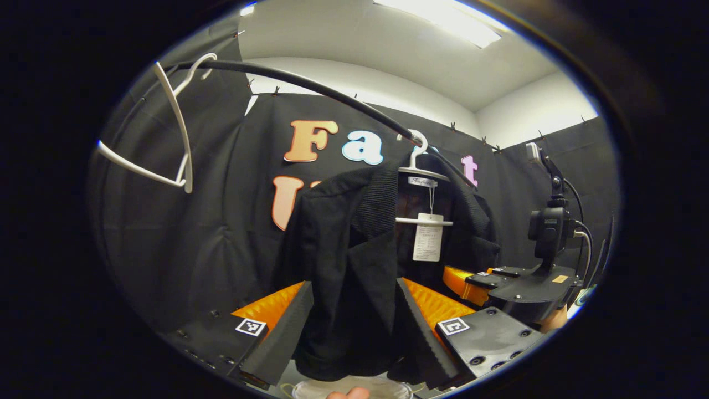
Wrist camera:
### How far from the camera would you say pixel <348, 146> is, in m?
0.902m

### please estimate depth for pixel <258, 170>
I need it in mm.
843mm

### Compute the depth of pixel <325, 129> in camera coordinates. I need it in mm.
899mm

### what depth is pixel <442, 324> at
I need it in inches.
2.4in

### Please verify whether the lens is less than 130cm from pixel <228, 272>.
yep

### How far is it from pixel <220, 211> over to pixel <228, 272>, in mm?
353mm

